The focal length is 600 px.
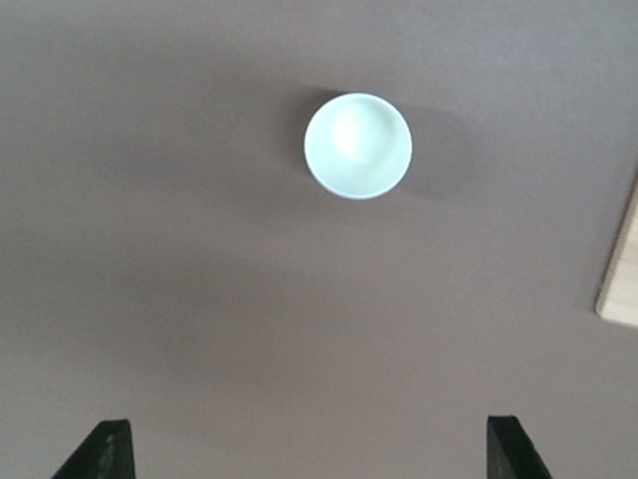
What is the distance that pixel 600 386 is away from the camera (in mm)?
538

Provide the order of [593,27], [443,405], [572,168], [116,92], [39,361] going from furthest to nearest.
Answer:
[39,361], [443,405], [116,92], [572,168], [593,27]

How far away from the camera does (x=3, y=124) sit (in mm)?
541

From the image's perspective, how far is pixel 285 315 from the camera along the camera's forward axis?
1.830 feet

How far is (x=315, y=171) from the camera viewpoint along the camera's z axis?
0.482m

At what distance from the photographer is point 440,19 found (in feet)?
1.530

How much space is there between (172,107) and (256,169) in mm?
89

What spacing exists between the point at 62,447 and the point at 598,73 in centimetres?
61.8

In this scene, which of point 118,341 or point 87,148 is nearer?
point 87,148

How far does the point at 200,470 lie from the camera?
0.619 m

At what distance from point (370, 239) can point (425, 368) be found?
0.132 meters

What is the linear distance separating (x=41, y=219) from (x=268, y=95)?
244 mm

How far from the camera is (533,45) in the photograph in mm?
463

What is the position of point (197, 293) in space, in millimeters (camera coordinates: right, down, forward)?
(-111, 49, 563)

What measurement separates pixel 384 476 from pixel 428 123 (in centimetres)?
34.4

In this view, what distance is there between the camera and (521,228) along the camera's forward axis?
50.6 cm

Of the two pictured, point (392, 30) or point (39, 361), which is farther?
point (39, 361)

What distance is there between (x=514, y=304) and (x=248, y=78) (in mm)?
303

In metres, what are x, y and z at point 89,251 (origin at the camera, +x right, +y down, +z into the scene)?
(-0.212, 0.011, 0.565)

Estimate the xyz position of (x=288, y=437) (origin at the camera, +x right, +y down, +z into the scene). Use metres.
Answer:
(-0.028, 0.192, 0.594)

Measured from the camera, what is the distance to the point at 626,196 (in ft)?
1.597

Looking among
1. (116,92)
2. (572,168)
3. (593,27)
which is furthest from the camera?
(116,92)

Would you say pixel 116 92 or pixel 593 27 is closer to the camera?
pixel 593 27
